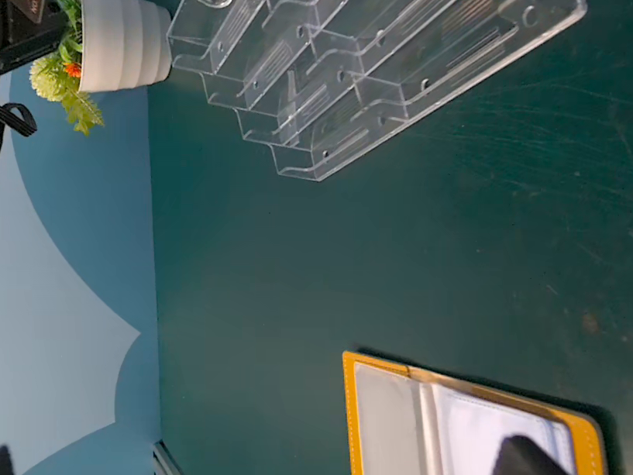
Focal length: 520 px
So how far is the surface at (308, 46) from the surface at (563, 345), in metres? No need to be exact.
The segment joining the surface at (308, 46) and the surface at (563, 345) has a length of 0.18 m.
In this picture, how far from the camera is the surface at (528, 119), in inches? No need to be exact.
The camera is separated from the surface at (528, 119) by 9 in.
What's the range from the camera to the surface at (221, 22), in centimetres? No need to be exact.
The camera is separated from the surface at (221, 22) by 30 cm.
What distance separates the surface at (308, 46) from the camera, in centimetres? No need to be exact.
Relative to the camera, the surface at (308, 46) sits at a depth of 28 cm.
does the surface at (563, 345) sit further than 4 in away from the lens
Yes.
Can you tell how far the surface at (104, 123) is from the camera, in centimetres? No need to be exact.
The surface at (104, 123) lies at roughly 77 cm from the camera.
